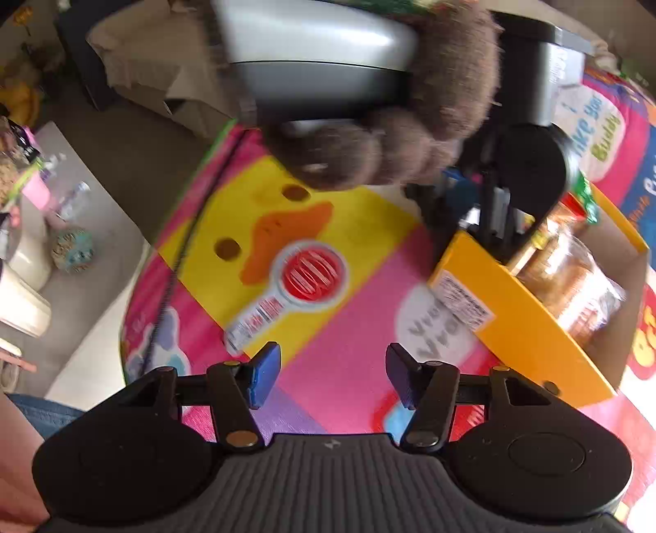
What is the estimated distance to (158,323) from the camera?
0.735 ft

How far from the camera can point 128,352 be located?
8.49 inches

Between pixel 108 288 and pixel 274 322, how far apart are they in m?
0.298

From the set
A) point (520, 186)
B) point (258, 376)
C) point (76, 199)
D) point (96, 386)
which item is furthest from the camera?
point (76, 199)

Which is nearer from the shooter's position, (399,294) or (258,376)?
(258,376)

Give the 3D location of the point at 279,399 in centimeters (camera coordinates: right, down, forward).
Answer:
(-3.8, 8.6, 20.5)

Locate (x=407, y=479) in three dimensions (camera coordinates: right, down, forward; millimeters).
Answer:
(14, 36, 45)

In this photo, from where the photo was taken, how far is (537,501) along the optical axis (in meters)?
0.033

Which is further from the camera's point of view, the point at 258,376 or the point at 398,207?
the point at 398,207

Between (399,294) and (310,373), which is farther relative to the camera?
(399,294)

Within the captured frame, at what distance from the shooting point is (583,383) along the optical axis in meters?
0.156

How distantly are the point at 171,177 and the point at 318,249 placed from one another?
1210 mm

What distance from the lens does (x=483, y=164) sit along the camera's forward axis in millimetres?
165

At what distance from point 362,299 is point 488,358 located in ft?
0.380

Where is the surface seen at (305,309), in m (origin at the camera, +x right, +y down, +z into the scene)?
(-0.021, 0.024, 0.235)

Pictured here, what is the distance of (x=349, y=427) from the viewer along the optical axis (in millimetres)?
199

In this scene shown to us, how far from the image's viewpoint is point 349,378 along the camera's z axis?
215 millimetres

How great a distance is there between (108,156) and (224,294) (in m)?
1.659

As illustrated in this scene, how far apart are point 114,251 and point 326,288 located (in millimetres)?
351

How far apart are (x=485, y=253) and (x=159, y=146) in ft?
5.165

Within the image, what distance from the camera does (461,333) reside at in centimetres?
23.1

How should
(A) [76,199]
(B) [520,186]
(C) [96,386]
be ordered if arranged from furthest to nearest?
(A) [76,199] > (C) [96,386] > (B) [520,186]

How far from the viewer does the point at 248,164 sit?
1.015ft
